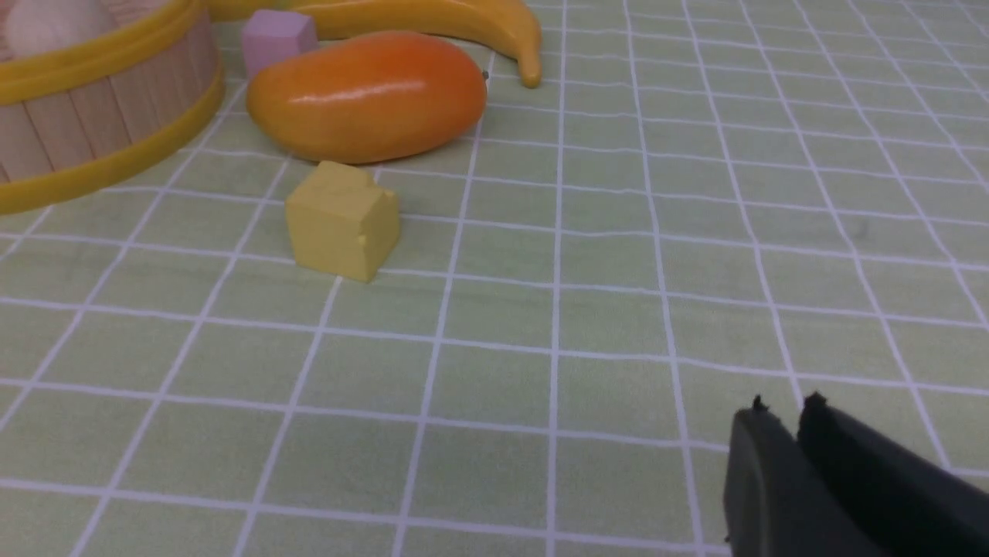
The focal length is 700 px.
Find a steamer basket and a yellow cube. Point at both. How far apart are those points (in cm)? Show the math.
Steamer basket: pixel (92, 57), depth ≈ 31.3 cm
Yellow cube: pixel (343, 220), depth ≈ 29.0 cm
Difference across the image ≈ 13.9 cm
Depth difference = 31.3 − 29.0 = 2.3 cm
Total distance = √(difference across the image² + depth difference²) = √(13.9² + 2.3²) = 14.1 cm
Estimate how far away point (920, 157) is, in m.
0.41
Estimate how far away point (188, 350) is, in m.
0.28
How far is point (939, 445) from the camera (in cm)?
26.8
